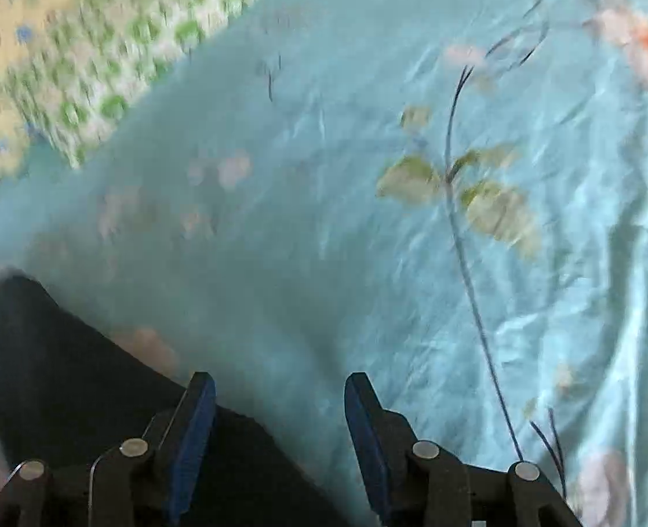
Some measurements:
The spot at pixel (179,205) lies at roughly 8.4in from the camera.
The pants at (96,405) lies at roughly 5.2in from the camera.
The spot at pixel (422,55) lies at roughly 7.7in from the camera.
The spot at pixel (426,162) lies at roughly 6.2in from the camera.
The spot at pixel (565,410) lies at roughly 3.5in from the camera.
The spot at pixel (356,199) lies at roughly 6.3in from the camera.
